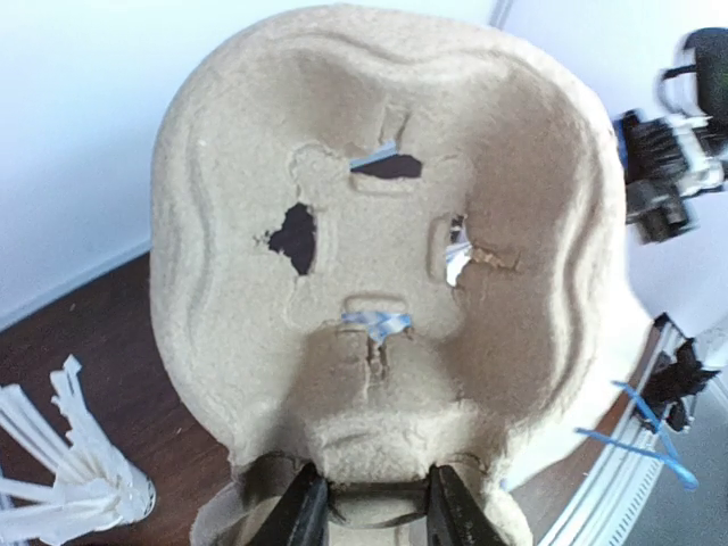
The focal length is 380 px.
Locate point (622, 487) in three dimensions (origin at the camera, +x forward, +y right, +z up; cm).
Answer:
(46.3, 39.5, -32.3)

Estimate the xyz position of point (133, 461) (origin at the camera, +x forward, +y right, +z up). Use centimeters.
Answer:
(37.0, -29.4, -21.6)

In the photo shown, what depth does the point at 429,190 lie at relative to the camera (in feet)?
0.328

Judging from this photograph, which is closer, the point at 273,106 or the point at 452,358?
the point at 273,106

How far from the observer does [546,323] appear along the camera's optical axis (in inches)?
3.18

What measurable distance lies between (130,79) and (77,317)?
0.348 metres

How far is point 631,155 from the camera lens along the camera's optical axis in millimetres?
219

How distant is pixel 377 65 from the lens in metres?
0.061

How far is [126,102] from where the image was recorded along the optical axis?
0.388m

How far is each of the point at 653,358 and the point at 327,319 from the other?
2.626ft

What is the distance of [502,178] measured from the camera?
90 mm

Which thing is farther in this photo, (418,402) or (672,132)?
(672,132)

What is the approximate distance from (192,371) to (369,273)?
54 mm

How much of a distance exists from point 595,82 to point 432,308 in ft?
2.647

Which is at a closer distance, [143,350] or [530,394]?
[530,394]

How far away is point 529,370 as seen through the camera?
85 millimetres

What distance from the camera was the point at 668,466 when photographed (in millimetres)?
492
